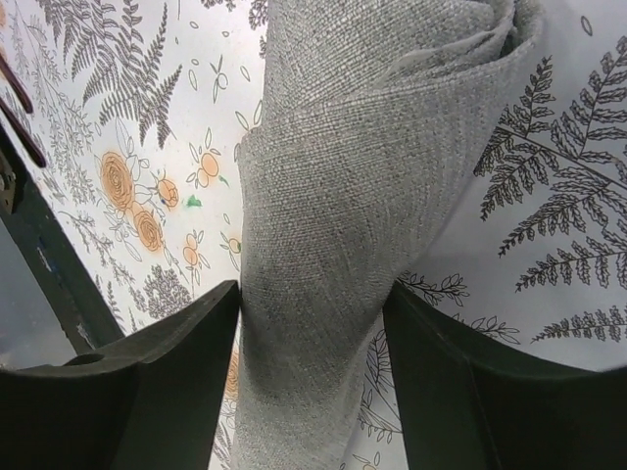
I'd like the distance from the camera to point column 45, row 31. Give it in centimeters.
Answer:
25.5
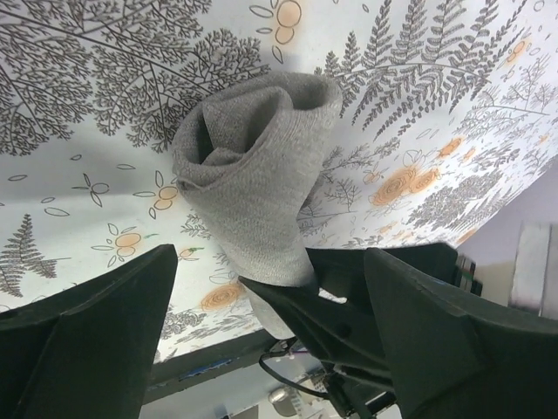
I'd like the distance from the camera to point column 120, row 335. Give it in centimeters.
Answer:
9.8
